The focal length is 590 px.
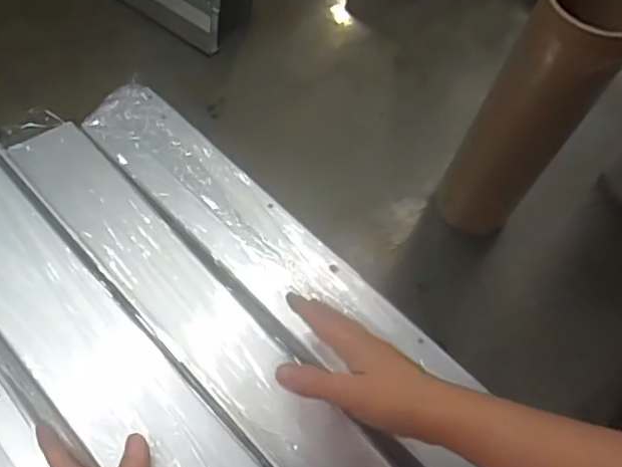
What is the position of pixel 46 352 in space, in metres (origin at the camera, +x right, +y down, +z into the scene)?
(-0.170, 0.076, 0.354)

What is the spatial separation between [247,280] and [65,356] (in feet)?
0.650

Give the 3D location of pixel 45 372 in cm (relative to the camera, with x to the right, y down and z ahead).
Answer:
(-16.8, 8.7, 34.8)

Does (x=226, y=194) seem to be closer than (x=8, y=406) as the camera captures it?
No

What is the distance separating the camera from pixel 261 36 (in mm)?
805

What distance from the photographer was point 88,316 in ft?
1.219

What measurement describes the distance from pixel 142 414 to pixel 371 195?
0.436m

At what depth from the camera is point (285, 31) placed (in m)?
0.817

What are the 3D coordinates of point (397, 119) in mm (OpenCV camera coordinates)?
(105, -141, 776)

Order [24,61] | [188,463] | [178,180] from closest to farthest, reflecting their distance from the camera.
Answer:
[188,463]
[178,180]
[24,61]

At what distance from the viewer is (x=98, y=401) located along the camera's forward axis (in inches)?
13.60

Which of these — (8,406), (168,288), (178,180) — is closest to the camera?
(8,406)

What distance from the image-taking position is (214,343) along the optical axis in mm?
472

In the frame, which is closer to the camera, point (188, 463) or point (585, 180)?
point (188, 463)

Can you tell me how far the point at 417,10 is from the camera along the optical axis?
2.998 feet

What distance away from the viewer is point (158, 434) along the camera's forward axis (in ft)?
1.116

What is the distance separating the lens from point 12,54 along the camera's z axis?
736 mm

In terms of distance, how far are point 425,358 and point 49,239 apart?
0.317 metres

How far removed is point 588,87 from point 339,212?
0.269m

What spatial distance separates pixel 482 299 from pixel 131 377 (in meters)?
0.405

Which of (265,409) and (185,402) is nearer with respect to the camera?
(185,402)

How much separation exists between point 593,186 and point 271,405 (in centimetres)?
49.2

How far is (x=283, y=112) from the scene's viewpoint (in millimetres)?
759
